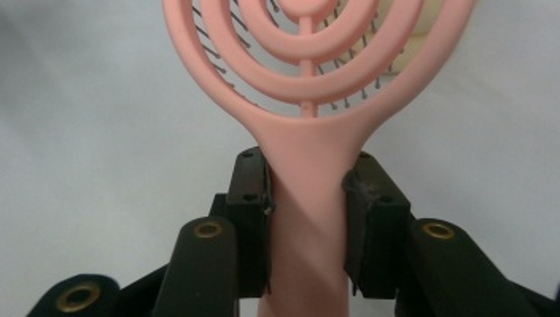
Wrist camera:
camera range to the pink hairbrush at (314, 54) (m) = 0.071
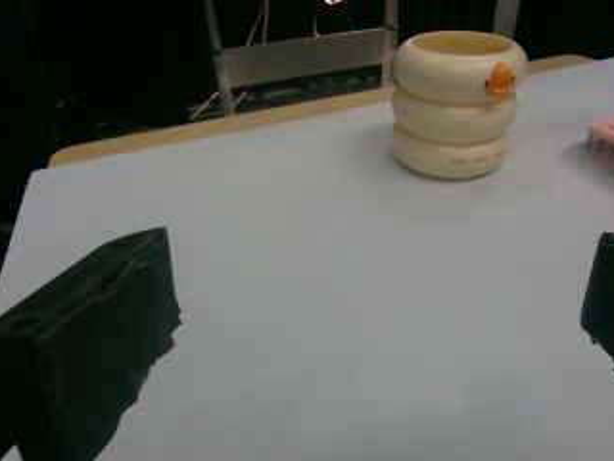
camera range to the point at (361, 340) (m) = 0.222
